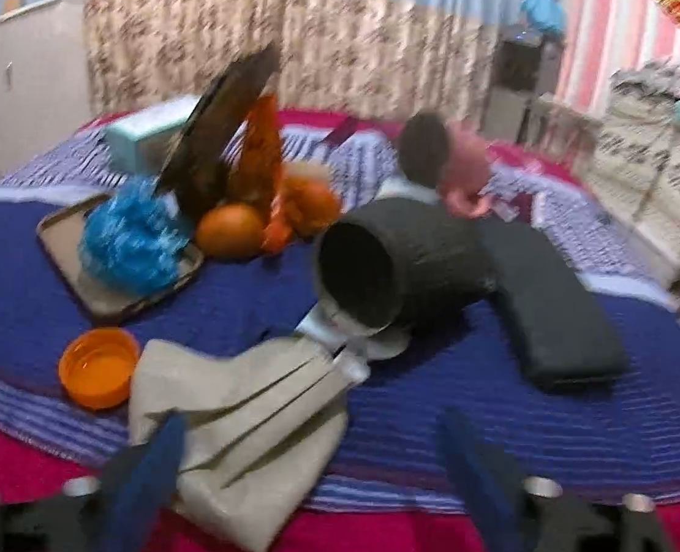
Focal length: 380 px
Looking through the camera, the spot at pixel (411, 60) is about 89.3 inches away.
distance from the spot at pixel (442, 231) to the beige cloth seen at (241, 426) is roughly 4.9 inches
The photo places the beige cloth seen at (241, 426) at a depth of 4.3 inches.
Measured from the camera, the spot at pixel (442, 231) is 6.9 inches away.
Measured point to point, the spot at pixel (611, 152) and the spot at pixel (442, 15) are 56.6 inches apart.
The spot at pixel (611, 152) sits 59.5 inches from the camera.
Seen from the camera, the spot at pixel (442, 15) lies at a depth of 81.8 inches.
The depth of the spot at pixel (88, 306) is 6.5 inches.
